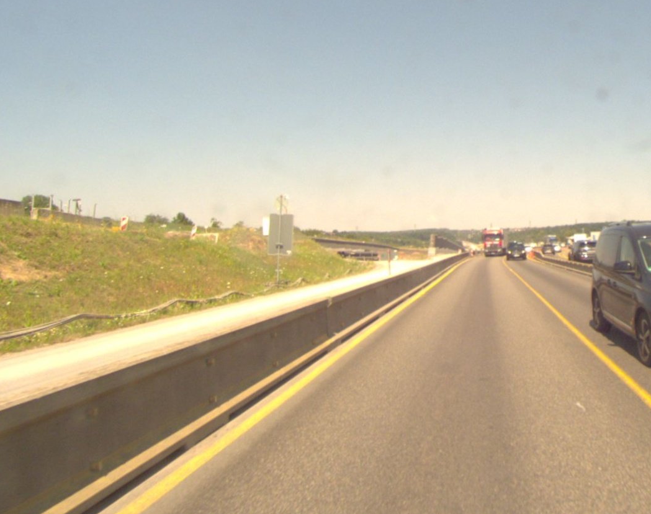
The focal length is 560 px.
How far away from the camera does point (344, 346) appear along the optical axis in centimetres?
985

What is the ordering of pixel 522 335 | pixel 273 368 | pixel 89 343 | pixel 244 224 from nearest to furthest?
pixel 273 368 < pixel 522 335 < pixel 89 343 < pixel 244 224

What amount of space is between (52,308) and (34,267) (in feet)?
12.6

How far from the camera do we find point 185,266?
96.4ft

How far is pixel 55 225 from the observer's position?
2703 centimetres

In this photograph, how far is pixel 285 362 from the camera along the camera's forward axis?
7342 millimetres

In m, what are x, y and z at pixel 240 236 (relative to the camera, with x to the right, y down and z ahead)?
(-7.46, -2.11, 61.55)

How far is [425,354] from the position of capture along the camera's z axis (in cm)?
862

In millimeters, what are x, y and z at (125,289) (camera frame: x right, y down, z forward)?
(-6485, 1129, 22518)

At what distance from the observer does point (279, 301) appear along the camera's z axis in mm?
19837

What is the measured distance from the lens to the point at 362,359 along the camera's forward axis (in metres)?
8.70

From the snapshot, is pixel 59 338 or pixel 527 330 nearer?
pixel 527 330

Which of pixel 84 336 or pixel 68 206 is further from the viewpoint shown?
pixel 68 206

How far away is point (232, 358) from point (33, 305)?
13.2m

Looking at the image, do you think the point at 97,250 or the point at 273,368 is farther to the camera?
the point at 97,250

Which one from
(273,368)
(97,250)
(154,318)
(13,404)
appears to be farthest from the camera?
(97,250)

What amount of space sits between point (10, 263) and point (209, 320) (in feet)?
28.7

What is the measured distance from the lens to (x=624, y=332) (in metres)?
6.93

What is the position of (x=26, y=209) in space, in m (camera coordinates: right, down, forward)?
(-10.95, -1.87, 26.17)

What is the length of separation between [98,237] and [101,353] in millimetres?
17135

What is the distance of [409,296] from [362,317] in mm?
5995

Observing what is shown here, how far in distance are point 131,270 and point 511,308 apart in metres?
16.6

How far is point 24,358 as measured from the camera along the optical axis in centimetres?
1198
